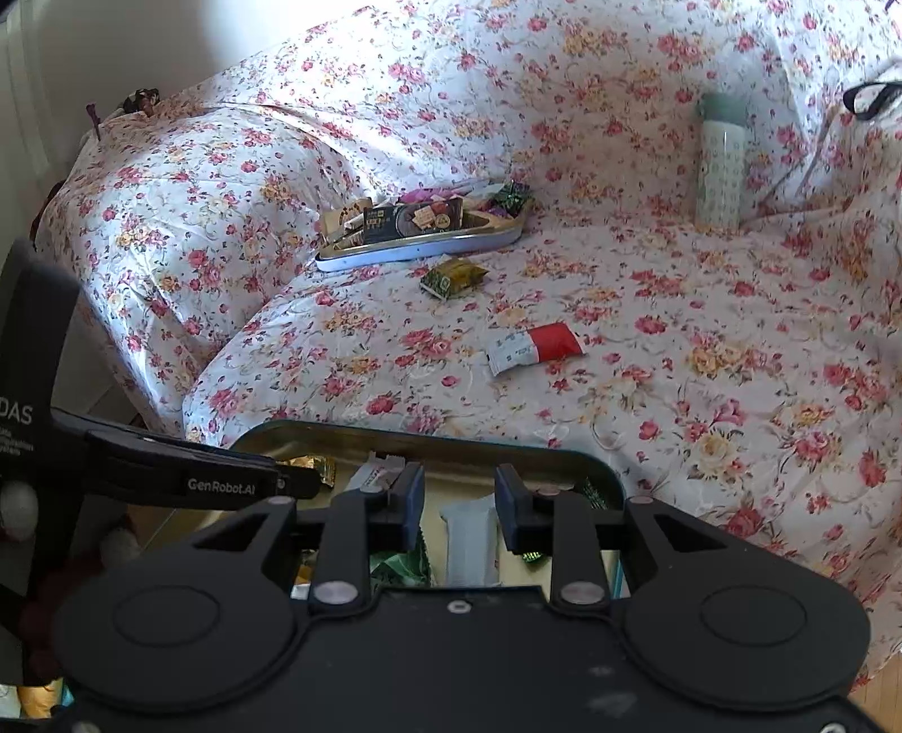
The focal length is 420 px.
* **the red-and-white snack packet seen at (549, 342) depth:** 32.6 centimeters
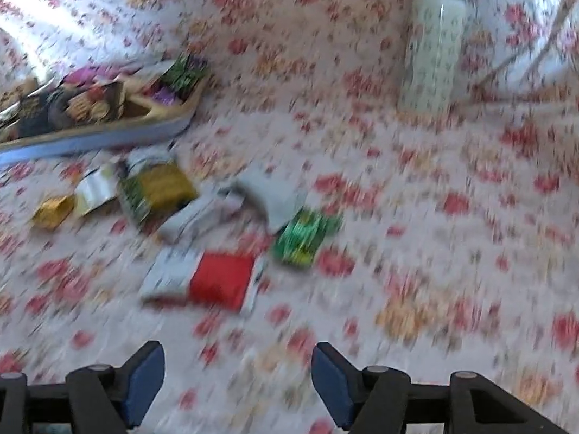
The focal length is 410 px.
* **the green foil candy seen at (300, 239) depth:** 27.1 centimeters
